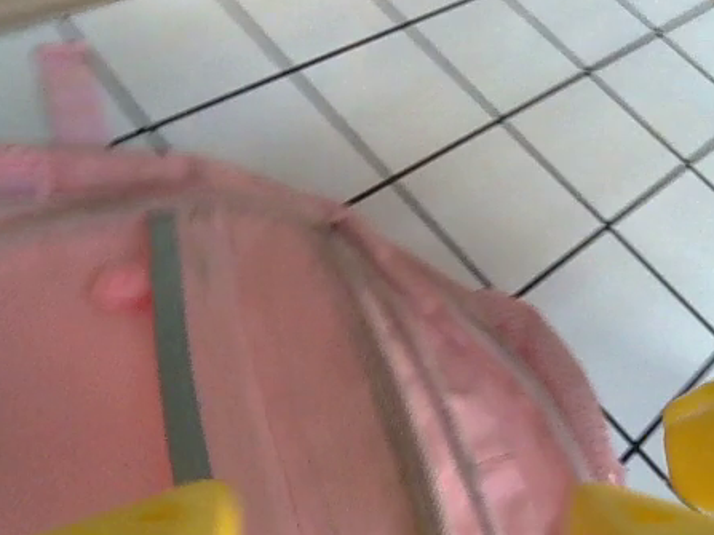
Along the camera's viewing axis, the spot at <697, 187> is 42.9 cm out.
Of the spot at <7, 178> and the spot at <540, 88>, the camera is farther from the spot at <540, 88>.
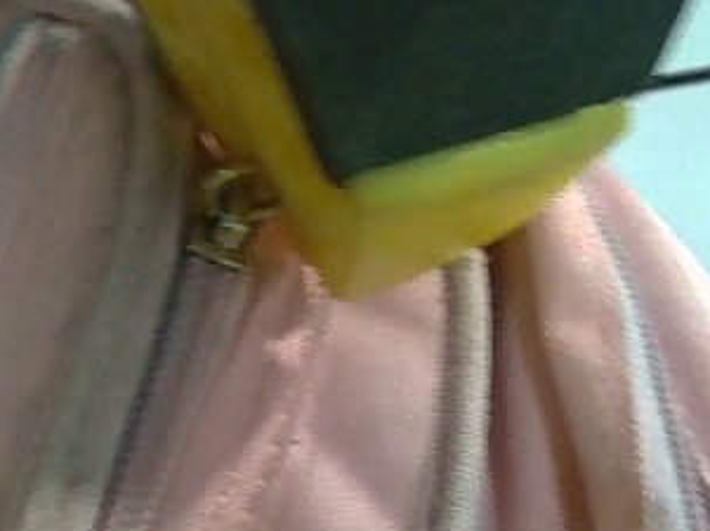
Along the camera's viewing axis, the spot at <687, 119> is 22.3 cm out.
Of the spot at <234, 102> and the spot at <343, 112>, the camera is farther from the spot at <234, 102>.
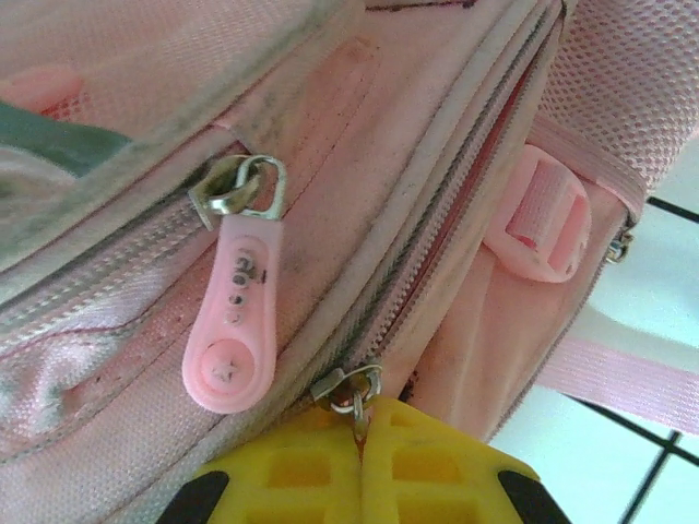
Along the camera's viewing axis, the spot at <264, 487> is 6.0 cm out.
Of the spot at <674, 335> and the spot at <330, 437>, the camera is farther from the spot at <674, 335>.
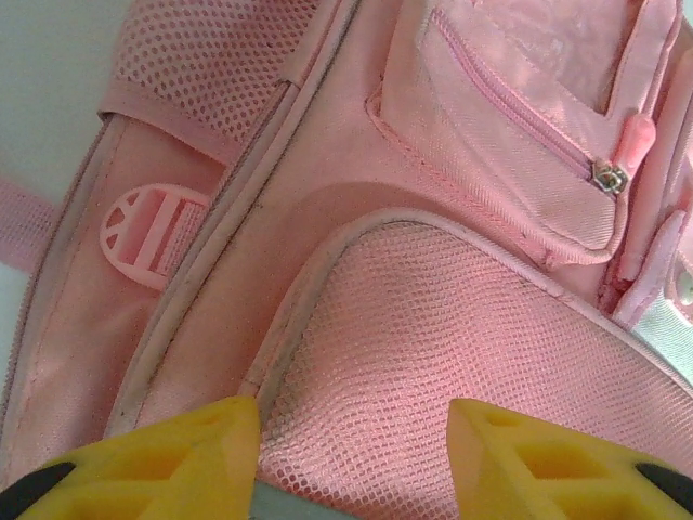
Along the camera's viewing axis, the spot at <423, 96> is 12.7 cm out.
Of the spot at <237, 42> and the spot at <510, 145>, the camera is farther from the spot at <510, 145>.
